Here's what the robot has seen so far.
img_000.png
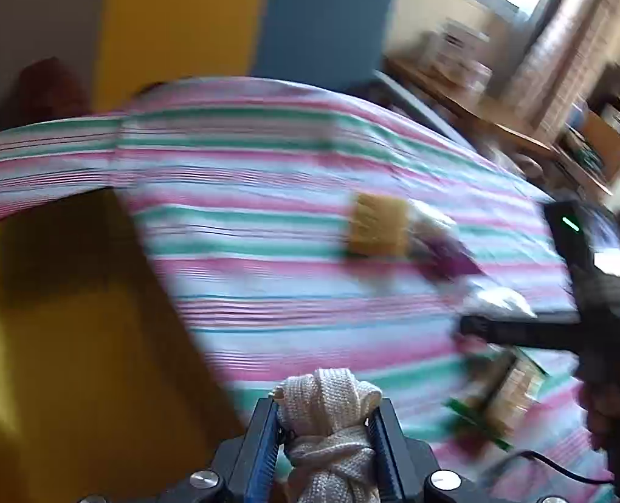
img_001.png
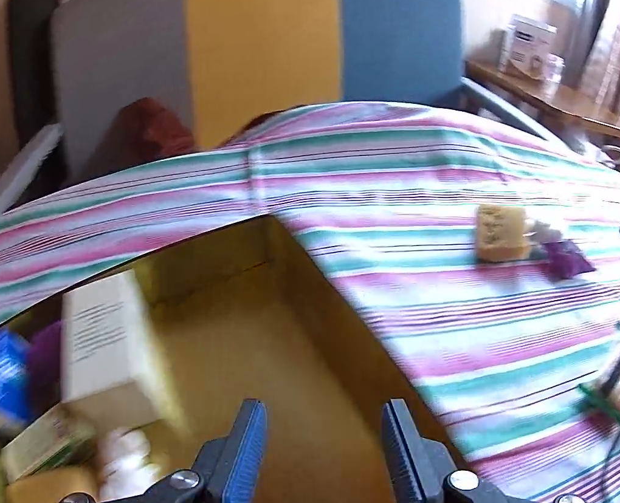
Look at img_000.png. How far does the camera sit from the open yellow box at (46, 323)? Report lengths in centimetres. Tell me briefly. I'd say 21.2 centimetres.
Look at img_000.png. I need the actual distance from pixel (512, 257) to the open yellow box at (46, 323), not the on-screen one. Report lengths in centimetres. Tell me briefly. Looks like 52.9 centimetres.
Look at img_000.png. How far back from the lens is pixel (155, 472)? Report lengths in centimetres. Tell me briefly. Looks like 16.8 centimetres.
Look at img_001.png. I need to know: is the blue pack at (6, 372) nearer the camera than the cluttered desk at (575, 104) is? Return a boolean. true
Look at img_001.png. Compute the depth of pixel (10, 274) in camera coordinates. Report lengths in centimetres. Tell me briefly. It's about 34.5 centimetres away.
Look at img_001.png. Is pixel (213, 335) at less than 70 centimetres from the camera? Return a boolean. true
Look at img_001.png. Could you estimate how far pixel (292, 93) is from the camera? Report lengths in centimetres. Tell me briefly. I'd say 91.1 centimetres.
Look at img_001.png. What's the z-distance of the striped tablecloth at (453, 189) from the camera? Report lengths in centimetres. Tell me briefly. Approximately 46.0 centimetres.
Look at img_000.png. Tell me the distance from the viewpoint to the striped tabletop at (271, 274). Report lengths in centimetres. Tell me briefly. Estimated at 30.5 centimetres.
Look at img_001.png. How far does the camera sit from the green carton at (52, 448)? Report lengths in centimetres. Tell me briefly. Roughly 16.9 centimetres from the viewpoint.
